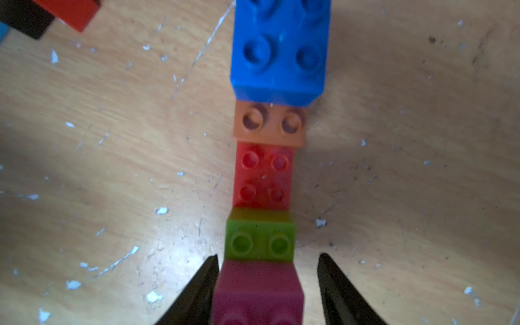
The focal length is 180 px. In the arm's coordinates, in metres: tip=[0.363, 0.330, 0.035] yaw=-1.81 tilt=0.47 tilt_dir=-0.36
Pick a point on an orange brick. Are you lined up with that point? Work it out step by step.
Orange brick: at (275, 124)
Where the gripper would land: (260, 242)
Error right in the image ~ 0.005 m
Error up in the image ~ 0.067 m
Image right, in the arm's axes = (cos(yaw), sin(yaw)) = (cos(-1.81), sin(-1.81)) = (-0.237, -0.972)
Image up, in the arm's axes = (-sin(yaw), cos(yaw)) = (0.972, -0.237)
Move = error right * image right + error up * image up = 0.005 * (-0.237, -0.972) + 0.067 * (0.972, -0.237) = (0.064, -0.021) m
New position = tip + move = (0.363, 0.330) + (0.064, -0.021) = (0.427, 0.309) m
Length of the move = sqrt(0.064**2 + (-0.021)**2) = 0.067 m
Lined up (within 0.02 m)? 0.067 >= 0.02, so no
